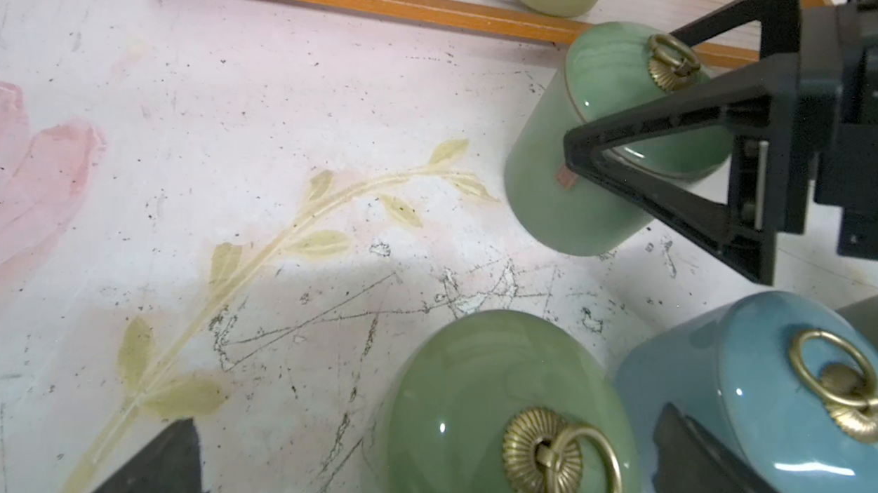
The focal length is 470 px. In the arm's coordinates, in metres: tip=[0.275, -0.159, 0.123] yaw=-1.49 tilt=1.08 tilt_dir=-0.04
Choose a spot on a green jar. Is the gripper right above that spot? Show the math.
Green jar: at (499, 411)
Spot straight below the gripper: (405, 462)
Offset right in the picture ≈ 0.023 m
Offset up in the picture ≈ 0.011 m
Picture right, in the arm's axes = (cos(yaw), sin(yaw)) = (cos(-1.49), sin(-1.49)) = (0.081, -0.997)
Picture up, in the arm's axes = (-sin(yaw), cos(yaw)) = (0.997, 0.081)
Move = offset right · picture right + offset up · picture up = 0.023 · (0.081, -0.997) + 0.011 · (0.997, 0.081) = (0.013, -0.022) m
New position = tip + move = (0.275, -0.159) + (0.013, -0.022) = (0.288, -0.181) m
Distance to move = √(0.013² + (-0.022)²) = 0.026 m
Lined up (within 0.02 m)? 0.026 ≥ 0.02, so no
